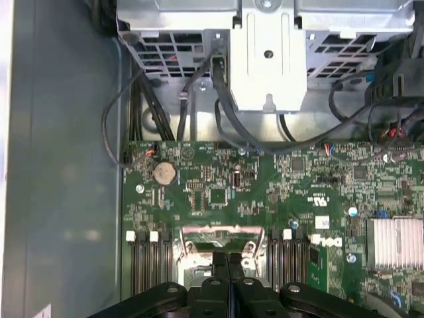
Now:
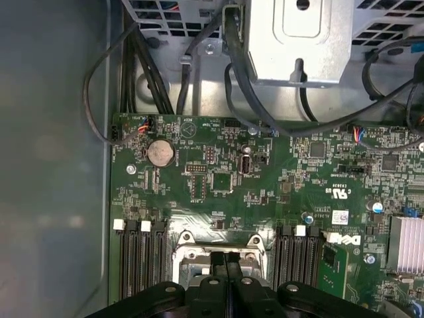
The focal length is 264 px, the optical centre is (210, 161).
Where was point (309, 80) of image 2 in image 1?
[277, 109]
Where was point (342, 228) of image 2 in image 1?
[325, 232]
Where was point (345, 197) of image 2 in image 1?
[325, 204]
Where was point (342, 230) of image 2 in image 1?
[325, 233]
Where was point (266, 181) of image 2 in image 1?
[256, 193]
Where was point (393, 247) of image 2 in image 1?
[370, 246]
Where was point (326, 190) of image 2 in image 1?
[308, 199]
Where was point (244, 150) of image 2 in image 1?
[235, 167]
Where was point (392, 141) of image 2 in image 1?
[360, 154]
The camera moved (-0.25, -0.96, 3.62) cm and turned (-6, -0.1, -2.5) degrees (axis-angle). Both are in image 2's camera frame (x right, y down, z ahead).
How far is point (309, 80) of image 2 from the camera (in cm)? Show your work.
Match in image 1: (277, 109)
Lens distortion: small
With the camera's turn undone = (277, 109) rotated by (6, 0.1, 2.5) degrees = (282, 83)
Parallax in x = 282 - 309 = -27 px
Pixels from centre = 282 - 210 = 72 px
Depth = (focal length · move right - pixels from centre · move ahead) / parallax = (264 · (-0.25) - 72 · 3.62) / (-27) = (-66 - 260.64) / (-27) = -326.64 / (-27) = 12.1 cm
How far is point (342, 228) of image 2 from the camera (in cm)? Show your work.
Match in image 1: (325, 232)
Lens distortion: small
With the camera's turn undone = (325, 232) rotated by (6, 0.1, 2.5) degrees = (320, 208)
Parallax in x = 320 - 342 = -22 px
Pixels from centre = 320 - 210 = 110 px
Depth = (focal length · move right - pixels from centre · move ahead) / parallax = (264 · (-0.25) - 110 · 3.62) / (-22) = (-66 - 398.2) / (-22) = -464.2 / (-22) = 21.1 cm
